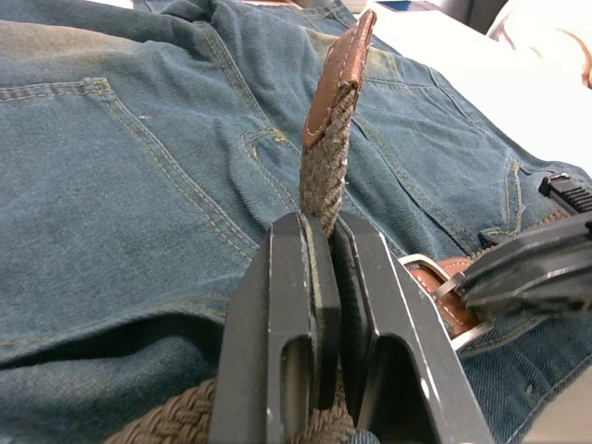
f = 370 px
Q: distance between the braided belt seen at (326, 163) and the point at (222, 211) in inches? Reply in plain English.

Around 4.2 in, point to point.

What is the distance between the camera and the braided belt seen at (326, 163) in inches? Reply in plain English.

The depth is 3.5 in.

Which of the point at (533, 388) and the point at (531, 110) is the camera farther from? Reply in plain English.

The point at (531, 110) is further.

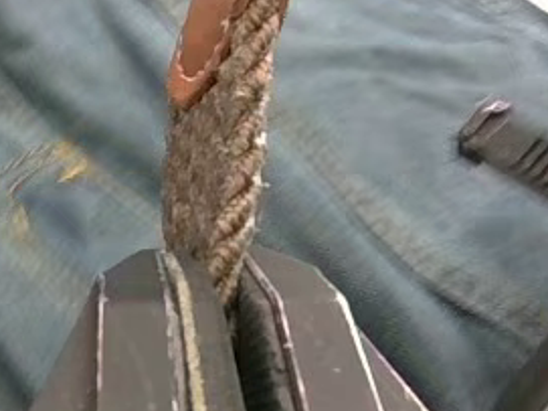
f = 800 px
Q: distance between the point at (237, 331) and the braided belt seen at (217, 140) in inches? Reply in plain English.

Around 0.9 in, point to point.

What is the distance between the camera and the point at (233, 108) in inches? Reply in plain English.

The depth is 3.5 in.

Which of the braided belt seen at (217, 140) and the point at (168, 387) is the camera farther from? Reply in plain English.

The braided belt seen at (217, 140) is further.

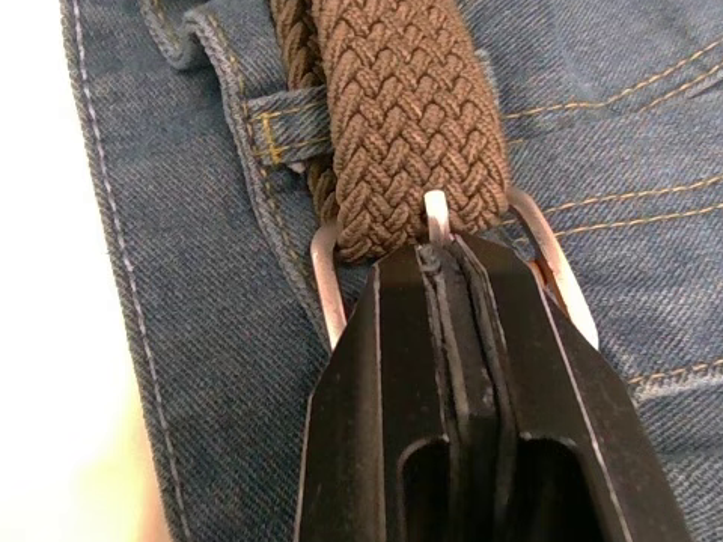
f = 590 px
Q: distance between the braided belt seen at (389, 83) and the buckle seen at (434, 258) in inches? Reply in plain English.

Around 1.2 in, point to point.

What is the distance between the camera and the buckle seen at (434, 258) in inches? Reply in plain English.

The depth is 3.5 in.

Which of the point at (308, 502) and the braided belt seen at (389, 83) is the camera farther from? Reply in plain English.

The braided belt seen at (389, 83) is further.

